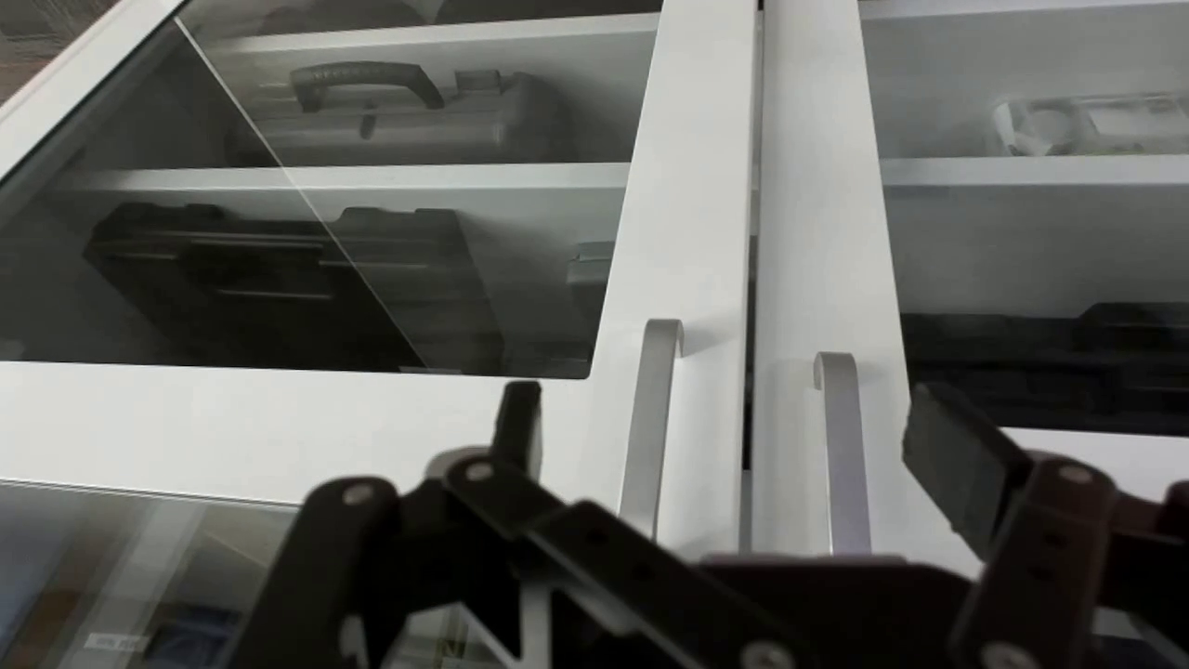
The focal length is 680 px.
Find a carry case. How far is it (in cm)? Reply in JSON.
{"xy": [497, 122], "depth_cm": 59.9}
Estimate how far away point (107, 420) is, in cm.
33.1
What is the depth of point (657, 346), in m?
0.264
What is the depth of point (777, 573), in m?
0.094
